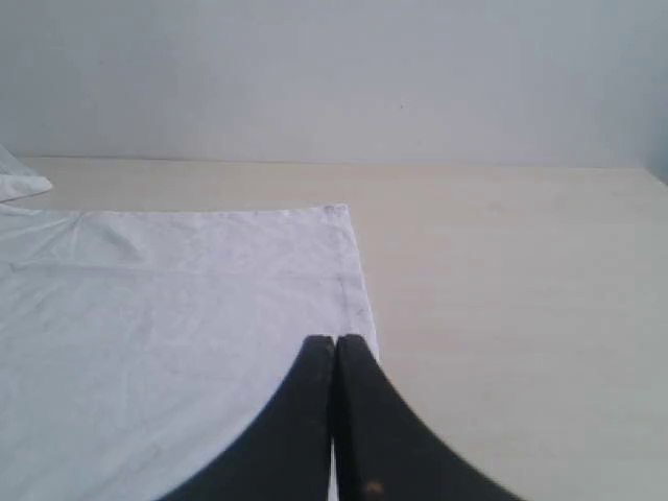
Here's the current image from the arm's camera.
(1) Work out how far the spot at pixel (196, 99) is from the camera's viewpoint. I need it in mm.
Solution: 644 millimetres
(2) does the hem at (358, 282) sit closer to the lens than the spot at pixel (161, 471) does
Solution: no
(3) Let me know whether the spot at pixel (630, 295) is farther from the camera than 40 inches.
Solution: no
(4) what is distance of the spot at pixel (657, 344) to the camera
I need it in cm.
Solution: 39.8 centimetres
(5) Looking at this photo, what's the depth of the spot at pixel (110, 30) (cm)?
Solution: 59.5 centimetres
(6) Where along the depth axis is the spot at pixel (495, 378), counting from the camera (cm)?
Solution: 36.3 centimetres
